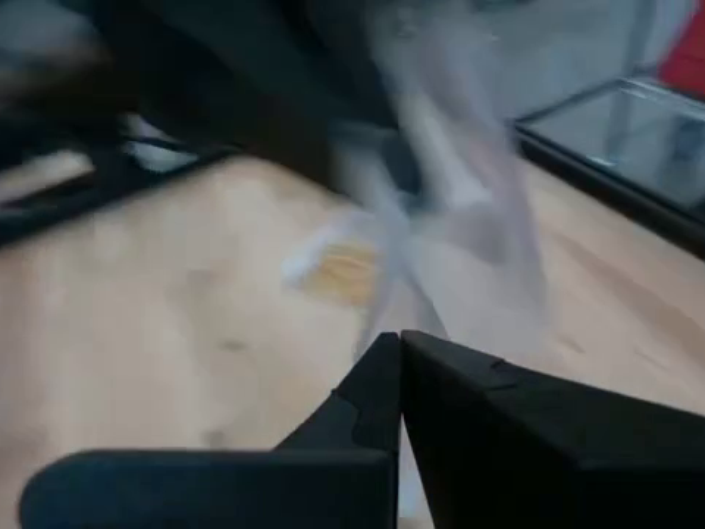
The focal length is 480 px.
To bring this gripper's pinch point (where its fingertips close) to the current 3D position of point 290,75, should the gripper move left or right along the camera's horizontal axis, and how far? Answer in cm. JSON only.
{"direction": "left", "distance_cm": 2.4}

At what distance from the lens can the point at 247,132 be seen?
112 mm

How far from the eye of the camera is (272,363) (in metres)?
0.33

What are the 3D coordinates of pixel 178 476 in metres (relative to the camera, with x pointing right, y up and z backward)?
(-0.013, -0.016, -0.035)

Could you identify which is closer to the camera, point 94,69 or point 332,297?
point 94,69

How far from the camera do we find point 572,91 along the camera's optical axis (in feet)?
6.42

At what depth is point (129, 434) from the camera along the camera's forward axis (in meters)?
0.31

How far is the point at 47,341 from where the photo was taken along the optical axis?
1.254 feet

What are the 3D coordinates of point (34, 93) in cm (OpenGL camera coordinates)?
(-7.8, 4.2, -11.6)

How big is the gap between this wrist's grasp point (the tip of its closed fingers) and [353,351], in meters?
0.22

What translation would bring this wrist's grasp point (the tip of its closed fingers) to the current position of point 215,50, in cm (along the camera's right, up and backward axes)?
(-4.0, 6.4, 0.9)

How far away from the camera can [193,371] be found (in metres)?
0.34

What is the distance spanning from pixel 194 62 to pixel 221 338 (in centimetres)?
27.8

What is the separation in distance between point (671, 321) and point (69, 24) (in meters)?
0.35

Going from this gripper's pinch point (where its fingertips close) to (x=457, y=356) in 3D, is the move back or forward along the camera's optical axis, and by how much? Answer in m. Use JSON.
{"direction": "back", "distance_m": 0.023}

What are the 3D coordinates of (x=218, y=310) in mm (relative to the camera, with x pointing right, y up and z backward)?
(-107, -37, -377)

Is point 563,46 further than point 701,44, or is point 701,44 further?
point 563,46

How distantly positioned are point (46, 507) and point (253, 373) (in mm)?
299

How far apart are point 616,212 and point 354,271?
0.22m

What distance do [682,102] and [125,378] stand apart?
1.38 m

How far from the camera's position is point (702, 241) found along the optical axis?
33.4cm

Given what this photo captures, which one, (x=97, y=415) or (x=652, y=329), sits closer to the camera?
(x=652, y=329)

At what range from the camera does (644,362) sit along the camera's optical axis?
286mm

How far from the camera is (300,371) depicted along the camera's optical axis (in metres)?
0.32

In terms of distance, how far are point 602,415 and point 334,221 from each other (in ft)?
1.28

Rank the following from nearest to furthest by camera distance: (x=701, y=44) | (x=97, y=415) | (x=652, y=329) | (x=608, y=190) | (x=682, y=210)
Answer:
(x=652, y=329)
(x=97, y=415)
(x=682, y=210)
(x=608, y=190)
(x=701, y=44)

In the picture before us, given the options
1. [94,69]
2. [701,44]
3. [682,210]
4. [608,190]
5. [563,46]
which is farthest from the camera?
[563,46]
